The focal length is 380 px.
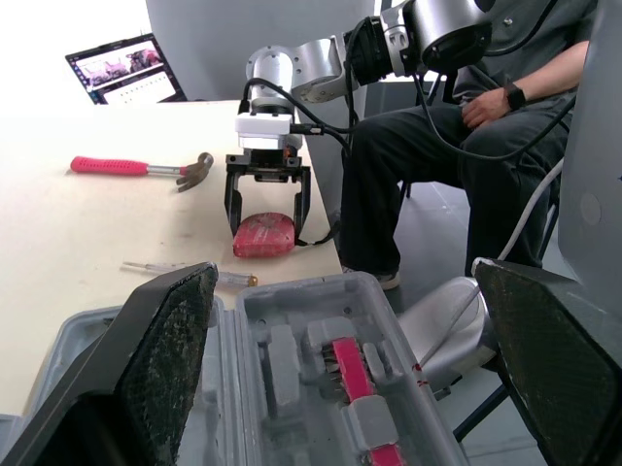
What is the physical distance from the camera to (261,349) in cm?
28.3

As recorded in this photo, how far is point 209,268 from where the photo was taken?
10.1cm

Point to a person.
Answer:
(466, 146)

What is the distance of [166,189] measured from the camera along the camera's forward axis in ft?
1.57

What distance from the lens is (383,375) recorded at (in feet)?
0.85

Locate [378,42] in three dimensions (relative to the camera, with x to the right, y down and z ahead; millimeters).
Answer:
(65, -193, 384)

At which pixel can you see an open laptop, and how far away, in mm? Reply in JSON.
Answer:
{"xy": [121, 68], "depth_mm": 962}

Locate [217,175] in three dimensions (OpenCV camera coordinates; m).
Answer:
(-0.124, -0.078, 0.502)

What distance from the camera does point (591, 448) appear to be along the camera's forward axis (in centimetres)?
6.3

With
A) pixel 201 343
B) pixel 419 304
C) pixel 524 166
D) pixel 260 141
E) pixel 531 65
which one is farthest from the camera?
pixel 531 65

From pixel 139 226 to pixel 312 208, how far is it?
0.19 metres

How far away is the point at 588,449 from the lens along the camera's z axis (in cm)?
6.4

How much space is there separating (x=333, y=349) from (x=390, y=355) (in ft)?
0.13

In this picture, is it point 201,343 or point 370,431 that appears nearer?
point 201,343

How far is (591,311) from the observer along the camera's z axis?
6.8 cm

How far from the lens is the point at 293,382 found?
261 millimetres

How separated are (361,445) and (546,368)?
17.7 cm

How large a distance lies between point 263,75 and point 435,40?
0.16 m

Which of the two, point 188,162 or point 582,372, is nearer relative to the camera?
point 582,372
